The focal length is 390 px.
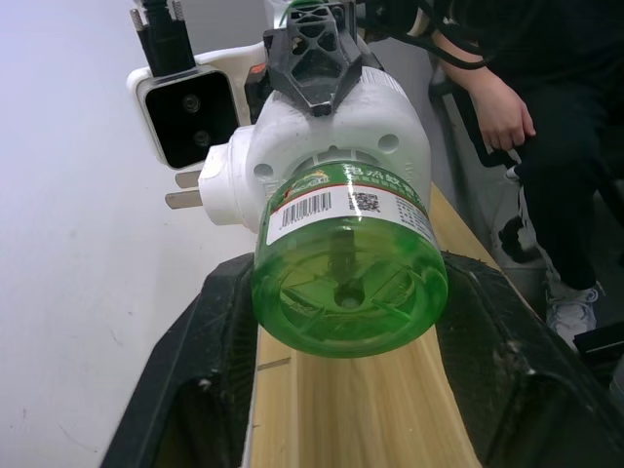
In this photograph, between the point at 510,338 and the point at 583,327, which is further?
the point at 583,327

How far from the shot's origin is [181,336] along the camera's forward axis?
6.6 cm

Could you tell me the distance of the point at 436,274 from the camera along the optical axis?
7.7 cm

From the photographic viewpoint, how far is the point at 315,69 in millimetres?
108

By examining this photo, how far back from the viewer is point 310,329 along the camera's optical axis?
87 millimetres

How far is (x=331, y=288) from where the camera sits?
0.266 ft

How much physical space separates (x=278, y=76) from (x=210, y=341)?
7.8 cm

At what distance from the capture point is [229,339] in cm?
6.5

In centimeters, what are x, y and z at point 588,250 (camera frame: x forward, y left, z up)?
(86.6, -63.1, -4.0)

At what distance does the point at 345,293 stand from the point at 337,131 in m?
0.045

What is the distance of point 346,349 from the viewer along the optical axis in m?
0.089

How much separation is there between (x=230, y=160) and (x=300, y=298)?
2.45 inches

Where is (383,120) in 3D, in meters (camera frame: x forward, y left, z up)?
(0.102, -0.019, 0.030)

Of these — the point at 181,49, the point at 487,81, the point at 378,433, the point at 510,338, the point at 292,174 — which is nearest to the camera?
the point at 510,338

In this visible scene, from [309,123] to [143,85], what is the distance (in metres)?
0.095

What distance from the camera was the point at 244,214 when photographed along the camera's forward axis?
12.3cm

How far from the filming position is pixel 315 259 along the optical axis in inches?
3.00

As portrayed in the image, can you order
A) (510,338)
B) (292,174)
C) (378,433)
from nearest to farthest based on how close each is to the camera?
(510,338), (292,174), (378,433)

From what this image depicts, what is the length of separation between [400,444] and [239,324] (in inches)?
12.80

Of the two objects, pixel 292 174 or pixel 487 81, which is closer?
pixel 292 174

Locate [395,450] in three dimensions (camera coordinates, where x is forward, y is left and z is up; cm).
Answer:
(33.1, -7.2, -19.0)

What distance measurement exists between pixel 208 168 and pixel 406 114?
68 mm

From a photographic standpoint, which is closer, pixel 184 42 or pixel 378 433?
pixel 184 42
